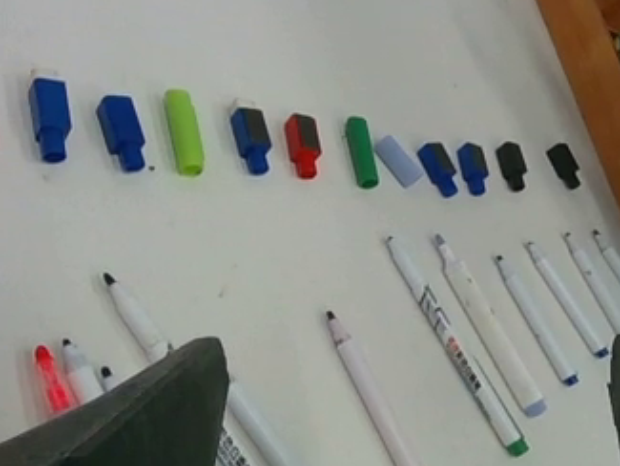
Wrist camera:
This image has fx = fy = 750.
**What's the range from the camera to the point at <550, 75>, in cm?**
59.0 centimetres or so.

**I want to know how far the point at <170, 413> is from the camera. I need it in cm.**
It's about 11.9 centimetres away.

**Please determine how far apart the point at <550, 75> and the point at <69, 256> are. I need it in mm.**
Estimated: 429 millimetres.

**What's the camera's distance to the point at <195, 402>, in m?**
The camera is 0.131 metres from the point at <195, 402>.

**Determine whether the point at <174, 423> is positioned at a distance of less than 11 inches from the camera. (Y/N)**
Y.

